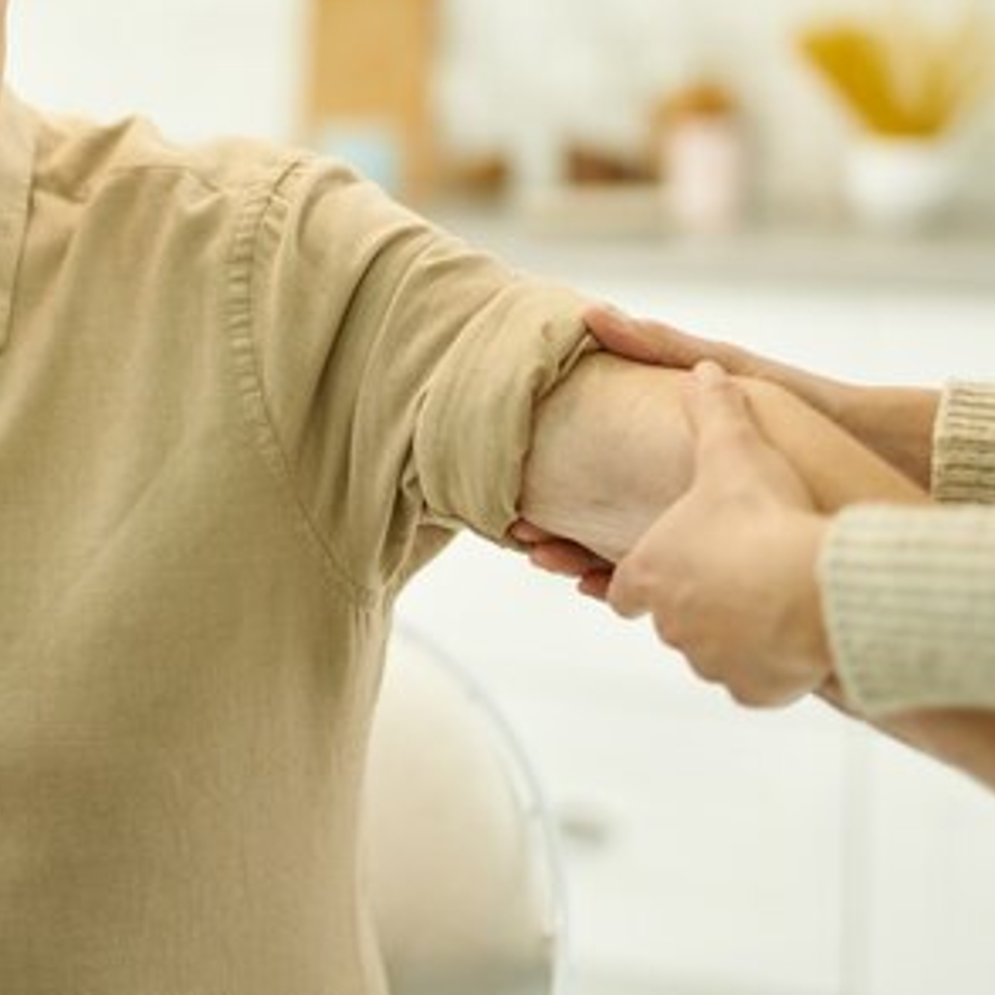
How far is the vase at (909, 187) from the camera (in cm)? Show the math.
Endpoints: (843, 180), (959, 180)
Real size ≈ 16.4 cm
Apparent size = 959 - 843 = 116 px
Focal length ≈ 2440 px
Distance = focal length × real size / apparent size = 2440 × 16.4 / 116 = 345.0 cm
